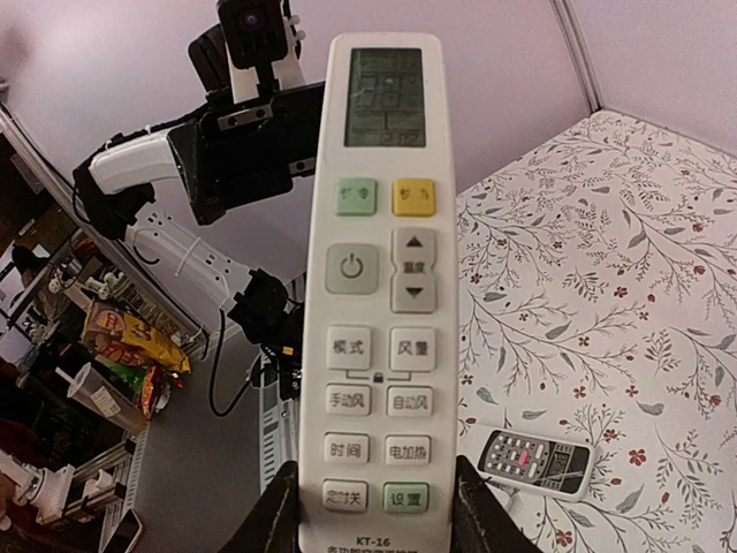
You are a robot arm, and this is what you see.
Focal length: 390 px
depth from camera for the spot at pixel column 59, row 416
I need it in inches. -> Around 87.8 inches.
What distance is the spot at pixel column 84, row 239 from the camera at in inches? -> Around 30.5 inches.
Estimate the distance from the camera to the spot at pixel column 648, row 383. I need it in inches. -> Around 12.0 inches.
Need the camera-distance difference: the spot at pixel column 108, row 373 minus the spot at pixel column 166, row 39. I need it in inches. -> Around 9.0 inches.
How far off is the spot at pixel column 681, row 188 from whoever took this picture in inches? -> Around 17.1 inches.
Guess how far the spot at pixel column 260, row 414 is from the lens. I need it in inches. -> Around 22.5 inches.
What is the distance between the spot at pixel column 260, row 414 and the spot at pixel column 648, row 383, measured point to point in inches? -> Around 20.7 inches.
